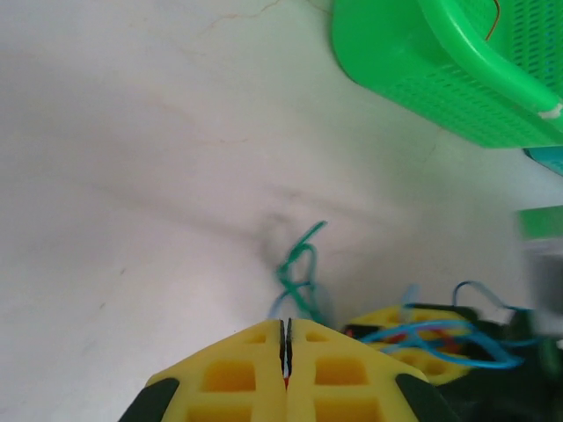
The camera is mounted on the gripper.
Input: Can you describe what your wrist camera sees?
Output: You are looking at a pale, slightly marked surface with a green plastic basket in the upper right corner. A tangled teal strand lies near the tips of your gripper's fingers. On the lower right there is a loop of blue strand against some yellow and dark parts, with a blurry object at the right edge.
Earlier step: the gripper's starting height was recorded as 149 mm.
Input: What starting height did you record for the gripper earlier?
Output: The recorded starting height was 149 mm.
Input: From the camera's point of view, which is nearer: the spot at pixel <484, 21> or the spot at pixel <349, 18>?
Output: Between the spot at pixel <349, 18> and the spot at pixel <484, 21>, the nearer to the camera turns out to be the spot at pixel <349, 18>.
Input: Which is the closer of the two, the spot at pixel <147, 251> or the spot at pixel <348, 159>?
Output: Between the spot at pixel <147, 251> and the spot at pixel <348, 159>, the one more in the foreground is the spot at pixel <147, 251>.
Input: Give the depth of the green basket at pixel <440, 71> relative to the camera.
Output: The distance from the camera to the green basket at pixel <440, 71> is 0.184 meters.
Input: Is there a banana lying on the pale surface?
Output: No, there is no banana on the pale surface.
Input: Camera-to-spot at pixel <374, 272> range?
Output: The depth of the spot at pixel <374, 272> is 0.232 meters.
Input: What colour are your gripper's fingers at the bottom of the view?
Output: Yellow
